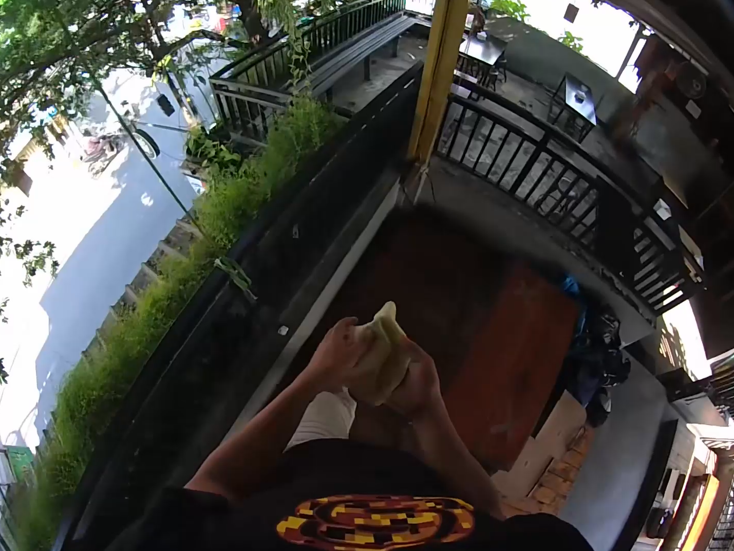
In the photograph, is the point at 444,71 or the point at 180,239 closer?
the point at 444,71

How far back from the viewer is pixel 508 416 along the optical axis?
1278mm

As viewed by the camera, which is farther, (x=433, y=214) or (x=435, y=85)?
(x=433, y=214)

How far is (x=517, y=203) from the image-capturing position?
5.072ft

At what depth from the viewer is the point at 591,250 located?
1.60m

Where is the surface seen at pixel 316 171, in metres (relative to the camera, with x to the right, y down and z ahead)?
(-0.150, -0.320, 0.927)

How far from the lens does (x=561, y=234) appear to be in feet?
4.95

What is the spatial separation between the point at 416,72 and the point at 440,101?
24.1 centimetres

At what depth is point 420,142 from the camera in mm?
1366

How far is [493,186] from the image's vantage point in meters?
1.56

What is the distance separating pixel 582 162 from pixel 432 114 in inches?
84.22

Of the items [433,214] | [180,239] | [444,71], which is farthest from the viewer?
[180,239]

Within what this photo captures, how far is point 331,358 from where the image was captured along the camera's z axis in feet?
1.70

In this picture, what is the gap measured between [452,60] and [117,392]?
1.91 metres

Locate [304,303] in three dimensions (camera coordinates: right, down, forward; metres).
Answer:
(-0.250, 0.113, 1.243)

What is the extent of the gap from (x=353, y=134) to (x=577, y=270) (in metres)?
1.39

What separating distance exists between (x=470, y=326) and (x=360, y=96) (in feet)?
9.97

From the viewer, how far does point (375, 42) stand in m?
3.10

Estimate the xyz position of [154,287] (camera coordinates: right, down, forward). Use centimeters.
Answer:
(-101.8, 4.9, 127.8)

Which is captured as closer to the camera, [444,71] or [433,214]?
[444,71]

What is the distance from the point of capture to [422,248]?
68.25 inches

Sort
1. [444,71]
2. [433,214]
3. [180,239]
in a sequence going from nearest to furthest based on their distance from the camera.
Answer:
1. [444,71]
2. [433,214]
3. [180,239]

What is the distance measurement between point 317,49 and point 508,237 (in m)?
2.64
